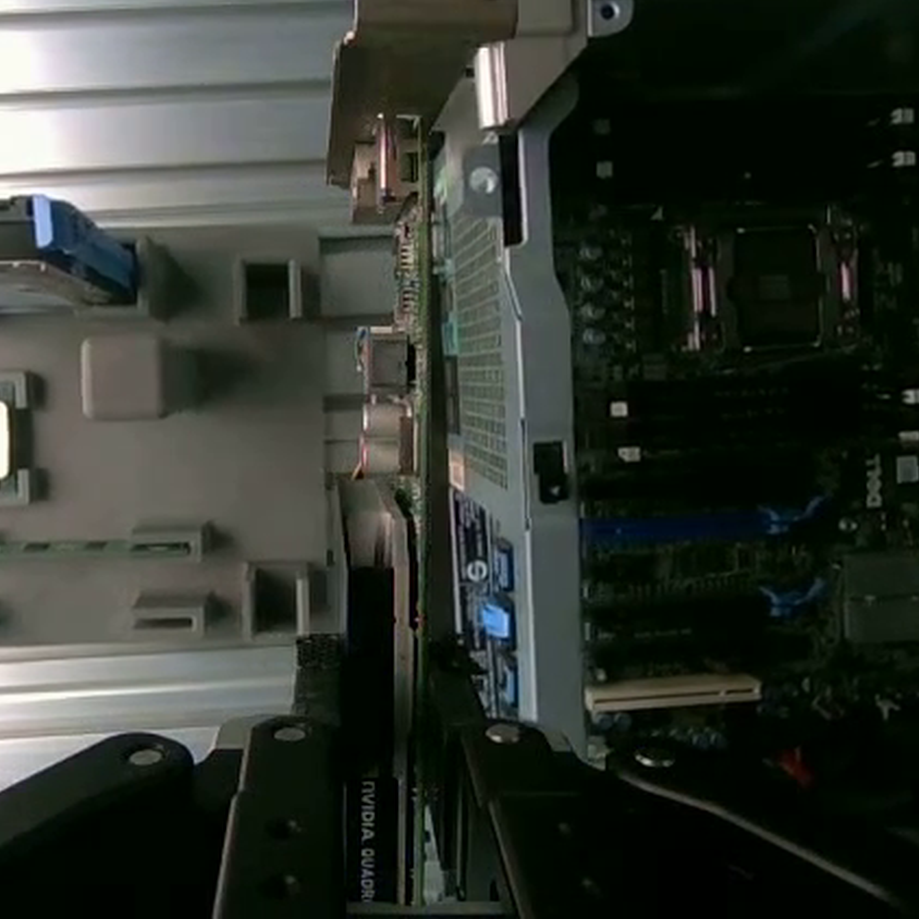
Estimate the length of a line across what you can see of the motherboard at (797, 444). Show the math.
Actual span ~ 31.8 cm
Opposite edges: (797, 101), (797, 743)
Span in pixels = 743 - 101 = 642 px
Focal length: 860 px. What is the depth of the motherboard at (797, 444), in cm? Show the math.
Depth = focal length * actual span / span in pixels = 860 * 31.8 / 642 = 42.6 cm
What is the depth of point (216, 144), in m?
0.43
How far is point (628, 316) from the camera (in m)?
0.42
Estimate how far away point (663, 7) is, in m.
0.28
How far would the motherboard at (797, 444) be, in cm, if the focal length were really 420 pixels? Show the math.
Depth = focal length * actual span / span in pixels = 420 * 31.8 / 642 = 20.8 cm
